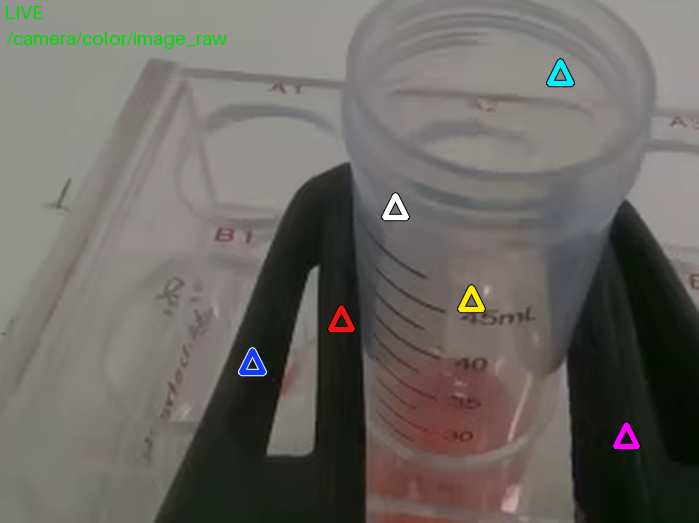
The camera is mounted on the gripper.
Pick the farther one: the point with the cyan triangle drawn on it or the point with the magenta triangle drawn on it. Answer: The point with the cyan triangle drawn on it.
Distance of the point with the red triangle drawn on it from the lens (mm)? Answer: 101 millimeters.
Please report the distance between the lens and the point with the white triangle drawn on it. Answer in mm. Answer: 100 millimeters.
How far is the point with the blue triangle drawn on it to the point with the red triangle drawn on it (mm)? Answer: 14 millimeters.
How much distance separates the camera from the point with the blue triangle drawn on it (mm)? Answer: 93 millimeters.
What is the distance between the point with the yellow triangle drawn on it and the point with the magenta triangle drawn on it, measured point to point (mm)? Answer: 27 millimeters.
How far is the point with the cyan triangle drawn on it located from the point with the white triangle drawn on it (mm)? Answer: 29 millimeters.
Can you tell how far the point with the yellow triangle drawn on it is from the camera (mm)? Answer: 103 millimeters.
